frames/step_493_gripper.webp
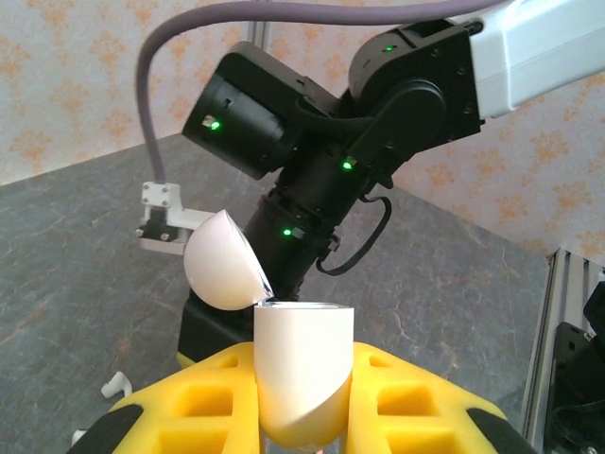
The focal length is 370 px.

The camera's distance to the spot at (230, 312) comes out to 25.2cm.
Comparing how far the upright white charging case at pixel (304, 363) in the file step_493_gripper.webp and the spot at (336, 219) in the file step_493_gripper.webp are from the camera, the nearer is the upright white charging case at pixel (304, 363) in the file step_493_gripper.webp.
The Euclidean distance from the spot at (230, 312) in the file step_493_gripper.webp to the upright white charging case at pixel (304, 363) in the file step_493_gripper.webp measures 19.0cm.
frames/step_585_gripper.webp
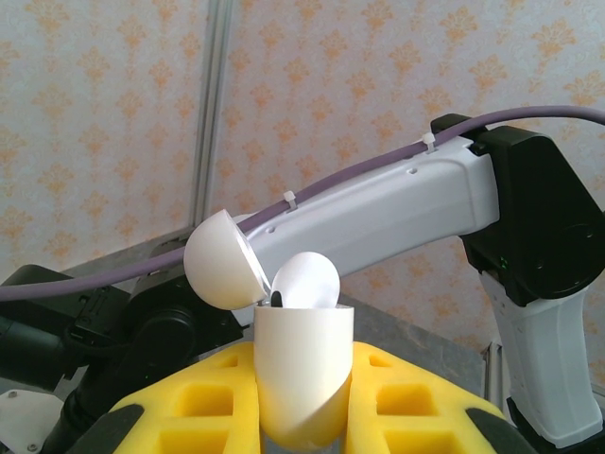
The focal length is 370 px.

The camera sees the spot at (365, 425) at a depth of 6.4cm.
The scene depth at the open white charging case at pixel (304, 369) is 7.0cm.
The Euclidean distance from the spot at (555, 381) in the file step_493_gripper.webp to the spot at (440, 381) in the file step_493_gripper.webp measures 46.2cm.
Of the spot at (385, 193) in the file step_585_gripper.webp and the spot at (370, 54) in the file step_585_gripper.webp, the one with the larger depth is the spot at (370, 54) in the file step_585_gripper.webp.
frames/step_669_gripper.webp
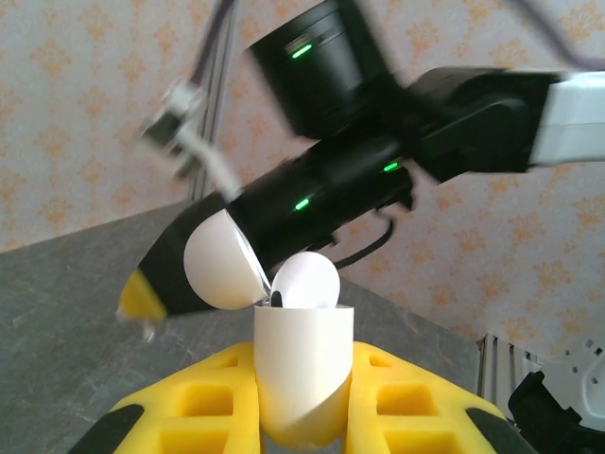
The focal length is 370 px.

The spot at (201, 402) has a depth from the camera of 7.4cm.
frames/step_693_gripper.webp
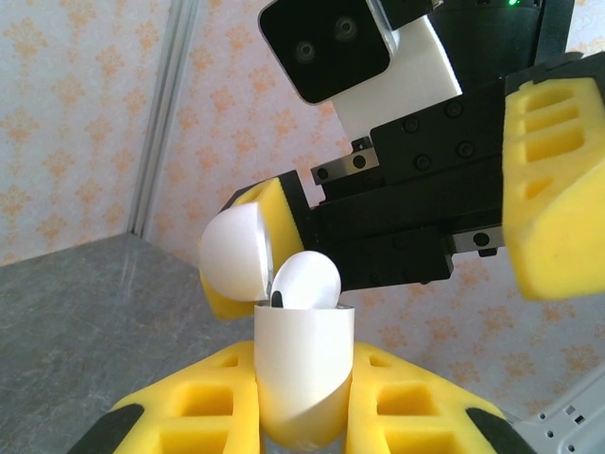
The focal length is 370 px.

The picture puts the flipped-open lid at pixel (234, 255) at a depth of 9.1cm.
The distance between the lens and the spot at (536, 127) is 8.7cm.
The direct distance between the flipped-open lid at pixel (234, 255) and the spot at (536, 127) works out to 7.8cm.
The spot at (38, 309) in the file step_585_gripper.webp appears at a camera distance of 22.4cm.
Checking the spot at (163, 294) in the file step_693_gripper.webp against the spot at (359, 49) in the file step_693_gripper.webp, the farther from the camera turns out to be the spot at (163, 294) in the file step_693_gripper.webp.
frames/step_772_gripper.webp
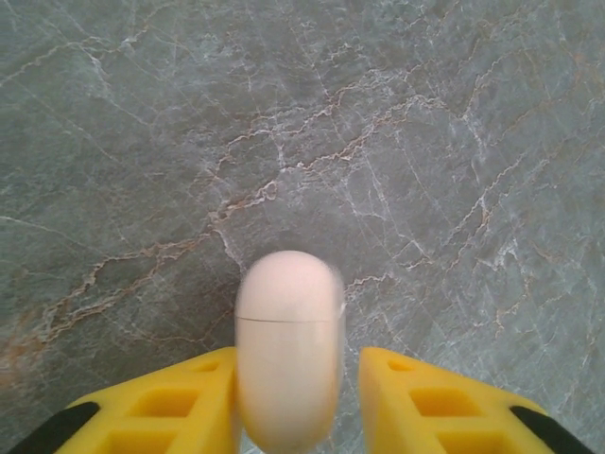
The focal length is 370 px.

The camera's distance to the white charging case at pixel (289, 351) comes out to 8.1cm.
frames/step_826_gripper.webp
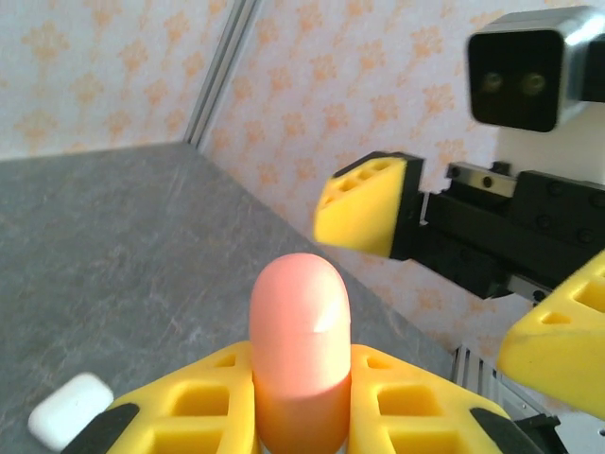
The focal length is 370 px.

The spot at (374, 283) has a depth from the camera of 77.1cm.
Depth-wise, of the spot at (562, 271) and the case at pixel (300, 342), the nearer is the case at pixel (300, 342).
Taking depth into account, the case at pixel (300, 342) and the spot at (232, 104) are 81.2cm apart.
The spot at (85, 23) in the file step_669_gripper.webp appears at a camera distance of 56.9cm.
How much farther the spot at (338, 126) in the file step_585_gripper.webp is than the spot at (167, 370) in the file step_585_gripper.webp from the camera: 53.2cm.
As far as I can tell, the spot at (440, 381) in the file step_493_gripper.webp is 7.5cm from the camera.
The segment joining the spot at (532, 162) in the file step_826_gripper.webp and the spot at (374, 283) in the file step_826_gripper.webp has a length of 61.5cm.
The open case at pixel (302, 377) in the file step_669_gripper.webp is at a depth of 6.8cm.
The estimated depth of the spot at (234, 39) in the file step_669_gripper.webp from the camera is 80.0cm.
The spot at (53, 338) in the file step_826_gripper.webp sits 36.4cm from the camera.
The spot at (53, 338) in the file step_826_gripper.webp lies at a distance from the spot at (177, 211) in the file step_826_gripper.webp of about 28.9cm.
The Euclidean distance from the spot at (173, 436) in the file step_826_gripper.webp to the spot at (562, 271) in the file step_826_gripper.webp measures 16.8cm.
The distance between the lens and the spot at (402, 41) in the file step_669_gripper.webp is 65.6cm.
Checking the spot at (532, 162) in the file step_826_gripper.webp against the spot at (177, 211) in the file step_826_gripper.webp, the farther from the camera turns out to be the spot at (177, 211) in the file step_826_gripper.webp.
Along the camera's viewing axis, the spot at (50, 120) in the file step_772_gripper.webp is 10.0cm out.
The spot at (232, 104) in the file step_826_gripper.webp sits 81.3cm from the camera.
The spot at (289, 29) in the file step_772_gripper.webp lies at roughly 14.4cm from the camera.
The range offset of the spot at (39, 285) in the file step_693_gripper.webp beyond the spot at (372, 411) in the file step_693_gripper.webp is 51.2cm.
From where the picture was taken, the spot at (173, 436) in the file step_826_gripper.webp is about 6.1cm away.
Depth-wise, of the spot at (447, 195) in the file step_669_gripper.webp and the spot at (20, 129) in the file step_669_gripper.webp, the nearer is the spot at (20, 129) in the file step_669_gripper.webp.
